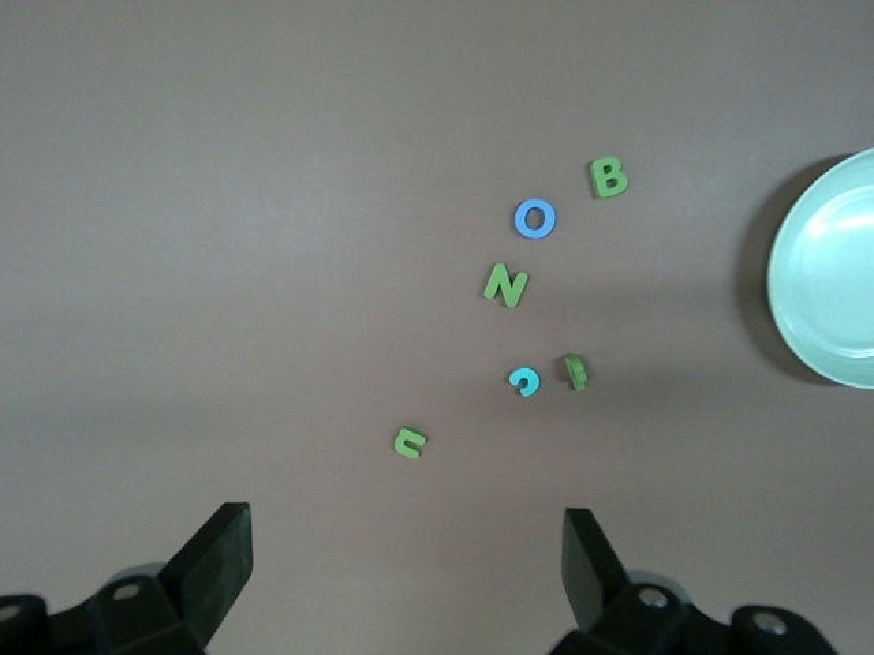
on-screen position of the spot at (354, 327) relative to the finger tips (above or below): above
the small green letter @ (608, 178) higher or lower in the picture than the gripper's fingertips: higher
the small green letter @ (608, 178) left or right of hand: right
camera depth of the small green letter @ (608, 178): 43.7 cm
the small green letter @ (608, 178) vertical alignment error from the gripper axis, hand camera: 16.6 cm up
